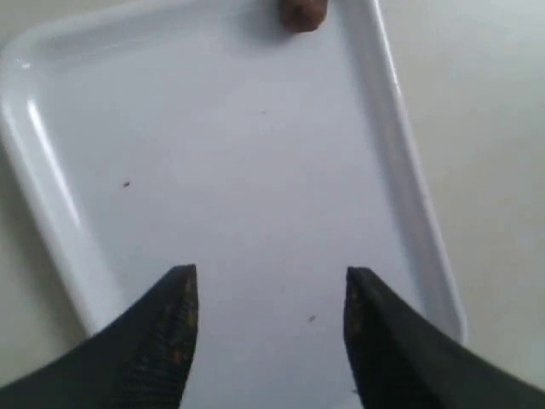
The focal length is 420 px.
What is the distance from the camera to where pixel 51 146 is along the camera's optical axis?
0.633 feet

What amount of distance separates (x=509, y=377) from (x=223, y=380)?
18.5 cm

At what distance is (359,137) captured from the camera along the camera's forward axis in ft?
0.786

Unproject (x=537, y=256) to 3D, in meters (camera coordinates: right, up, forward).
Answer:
(0.181, -0.048, 0.288)

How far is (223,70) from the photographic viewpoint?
0.700 ft

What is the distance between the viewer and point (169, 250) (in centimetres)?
21.3

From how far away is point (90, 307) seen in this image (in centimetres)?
20.4

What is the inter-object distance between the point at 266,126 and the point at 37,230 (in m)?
0.121

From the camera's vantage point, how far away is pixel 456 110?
0.258m

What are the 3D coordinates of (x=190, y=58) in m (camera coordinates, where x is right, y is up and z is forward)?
(-0.040, 0.063, 0.208)

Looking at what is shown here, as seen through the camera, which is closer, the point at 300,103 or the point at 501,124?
the point at 300,103

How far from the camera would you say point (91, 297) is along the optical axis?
203 millimetres

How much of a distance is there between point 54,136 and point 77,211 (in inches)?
1.41

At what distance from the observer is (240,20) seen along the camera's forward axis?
213 mm

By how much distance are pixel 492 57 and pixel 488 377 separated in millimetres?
247

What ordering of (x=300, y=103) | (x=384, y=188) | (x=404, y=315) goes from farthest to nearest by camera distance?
(x=384, y=188) → (x=300, y=103) → (x=404, y=315)

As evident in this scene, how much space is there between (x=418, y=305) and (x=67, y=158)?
214mm

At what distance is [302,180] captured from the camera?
23.1 centimetres

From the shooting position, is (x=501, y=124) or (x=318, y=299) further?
(x=501, y=124)

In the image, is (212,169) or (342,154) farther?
(342,154)

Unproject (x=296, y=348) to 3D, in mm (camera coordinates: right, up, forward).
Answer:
(15, -92, 237)

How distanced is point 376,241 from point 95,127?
165 millimetres

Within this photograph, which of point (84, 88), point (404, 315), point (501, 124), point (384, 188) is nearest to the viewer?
point (404, 315)
